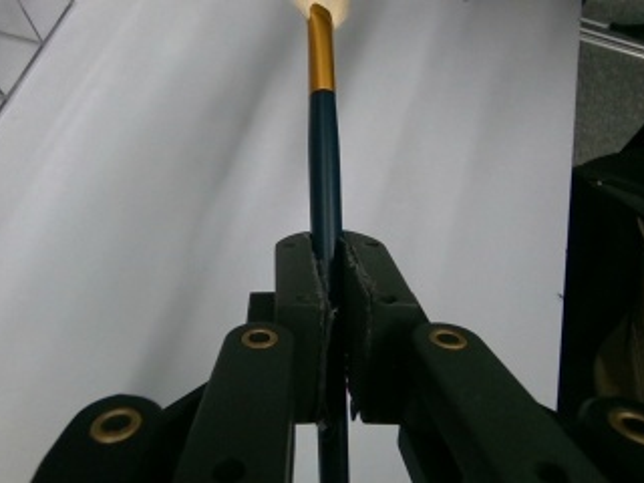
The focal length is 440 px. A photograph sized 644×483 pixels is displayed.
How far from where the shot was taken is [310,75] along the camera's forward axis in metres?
0.10

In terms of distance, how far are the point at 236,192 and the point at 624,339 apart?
280 millimetres

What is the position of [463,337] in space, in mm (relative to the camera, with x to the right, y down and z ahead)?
(23, 16, 73)

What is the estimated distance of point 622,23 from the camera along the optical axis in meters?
1.31

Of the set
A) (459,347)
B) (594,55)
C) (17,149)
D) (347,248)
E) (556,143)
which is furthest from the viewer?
(594,55)

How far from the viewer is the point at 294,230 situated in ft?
0.71

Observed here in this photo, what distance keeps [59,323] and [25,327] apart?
0.01 meters

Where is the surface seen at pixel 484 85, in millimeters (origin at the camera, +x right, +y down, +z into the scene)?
(97, -94, 269)

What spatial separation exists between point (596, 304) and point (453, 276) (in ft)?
0.56

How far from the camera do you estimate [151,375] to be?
18.3 centimetres

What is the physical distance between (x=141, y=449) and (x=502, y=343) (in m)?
0.19

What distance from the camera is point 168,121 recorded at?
9.06 inches

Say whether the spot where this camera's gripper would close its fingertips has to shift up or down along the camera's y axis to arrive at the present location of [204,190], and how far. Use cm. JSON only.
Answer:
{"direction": "up", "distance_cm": 3.3}

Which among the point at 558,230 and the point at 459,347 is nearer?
the point at 459,347

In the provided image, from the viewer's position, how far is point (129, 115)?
228 mm

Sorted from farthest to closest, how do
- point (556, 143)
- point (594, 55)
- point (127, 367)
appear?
point (594, 55) → point (556, 143) → point (127, 367)

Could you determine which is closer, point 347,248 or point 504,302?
point 347,248

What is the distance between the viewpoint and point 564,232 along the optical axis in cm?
23.8

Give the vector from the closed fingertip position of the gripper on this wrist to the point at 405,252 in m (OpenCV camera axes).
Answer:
(0.040, -0.001, 0.109)

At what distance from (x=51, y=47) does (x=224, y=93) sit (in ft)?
0.34

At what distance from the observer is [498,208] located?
0.24 m

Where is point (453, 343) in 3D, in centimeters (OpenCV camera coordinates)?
(2.1, 1.7, 7.4)

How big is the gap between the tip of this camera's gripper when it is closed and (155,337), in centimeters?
11.3

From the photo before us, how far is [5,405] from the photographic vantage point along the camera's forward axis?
17.0 centimetres

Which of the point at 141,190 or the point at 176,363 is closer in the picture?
the point at 176,363

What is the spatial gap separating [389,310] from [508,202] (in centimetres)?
19.0

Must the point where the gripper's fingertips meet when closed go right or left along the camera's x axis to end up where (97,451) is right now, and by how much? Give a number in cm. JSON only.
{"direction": "left", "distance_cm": 2.8}
